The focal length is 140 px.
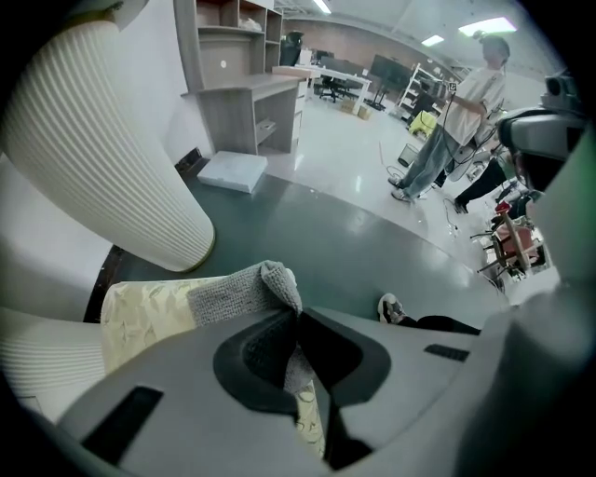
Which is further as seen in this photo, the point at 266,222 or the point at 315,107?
the point at 315,107

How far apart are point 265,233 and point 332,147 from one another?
1.492 metres

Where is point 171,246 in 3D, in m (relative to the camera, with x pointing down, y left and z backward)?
(0.026, 0.379, -0.346)

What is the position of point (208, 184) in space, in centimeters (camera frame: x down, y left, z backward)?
(-29.6, 49.5, -68.7)

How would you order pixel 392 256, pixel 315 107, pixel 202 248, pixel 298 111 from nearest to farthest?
pixel 202 248 < pixel 392 256 < pixel 298 111 < pixel 315 107

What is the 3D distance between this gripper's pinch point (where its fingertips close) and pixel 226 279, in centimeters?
7.1

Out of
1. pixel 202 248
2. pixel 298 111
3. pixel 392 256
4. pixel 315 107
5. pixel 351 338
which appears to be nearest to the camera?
pixel 351 338

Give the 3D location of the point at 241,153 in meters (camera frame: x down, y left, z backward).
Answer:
(-0.541, 0.351, -0.790)

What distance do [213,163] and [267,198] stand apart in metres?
0.408

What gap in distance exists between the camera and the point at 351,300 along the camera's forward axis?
1.658 feet

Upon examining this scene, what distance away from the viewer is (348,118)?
2.090 meters

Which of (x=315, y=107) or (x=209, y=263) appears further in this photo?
(x=315, y=107)

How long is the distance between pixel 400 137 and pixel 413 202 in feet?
6.786

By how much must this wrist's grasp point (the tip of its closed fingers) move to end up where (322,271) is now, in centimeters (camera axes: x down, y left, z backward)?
(8.1, -9.5, -43.7)

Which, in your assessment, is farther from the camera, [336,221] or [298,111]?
[298,111]

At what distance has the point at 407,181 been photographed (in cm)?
122.7

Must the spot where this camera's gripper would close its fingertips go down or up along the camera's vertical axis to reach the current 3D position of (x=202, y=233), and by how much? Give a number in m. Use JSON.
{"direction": "up", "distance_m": 0.070}

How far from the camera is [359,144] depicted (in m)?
1.630

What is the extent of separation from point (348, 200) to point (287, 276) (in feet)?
3.879

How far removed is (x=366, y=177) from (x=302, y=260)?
4.142 feet

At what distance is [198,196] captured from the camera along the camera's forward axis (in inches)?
25.61

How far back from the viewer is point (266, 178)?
742 millimetres

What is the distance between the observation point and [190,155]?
27.09 inches

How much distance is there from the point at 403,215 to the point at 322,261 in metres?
1.150

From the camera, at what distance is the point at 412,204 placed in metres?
1.258

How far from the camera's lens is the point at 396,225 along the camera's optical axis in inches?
27.15

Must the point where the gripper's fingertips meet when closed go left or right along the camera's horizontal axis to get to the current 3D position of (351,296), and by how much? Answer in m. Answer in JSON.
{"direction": "right", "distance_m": 0.208}
